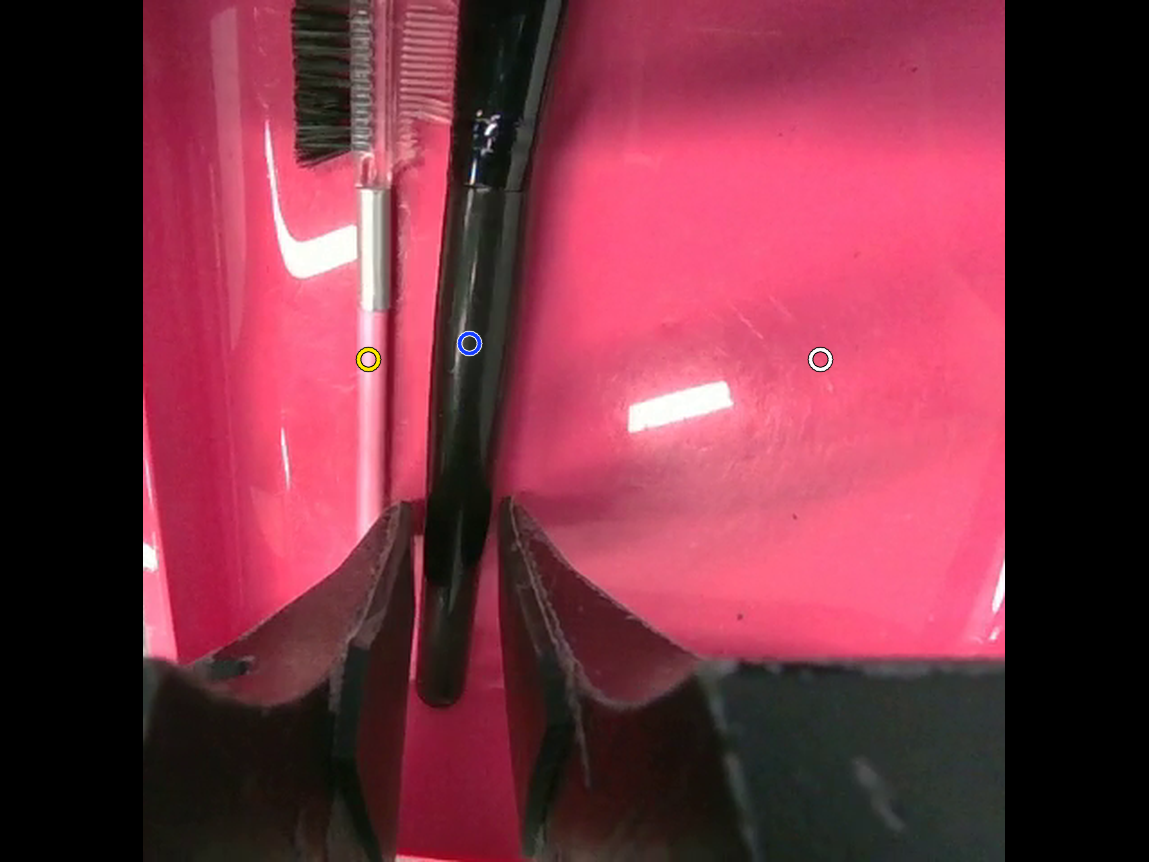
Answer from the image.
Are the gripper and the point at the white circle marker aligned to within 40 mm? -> Nope.
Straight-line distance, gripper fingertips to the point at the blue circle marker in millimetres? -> 39 mm.
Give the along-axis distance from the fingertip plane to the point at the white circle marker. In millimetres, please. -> 13 mm.
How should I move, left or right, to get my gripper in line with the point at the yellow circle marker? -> Left.
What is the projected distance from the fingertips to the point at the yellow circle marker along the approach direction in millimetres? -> 14 mm.
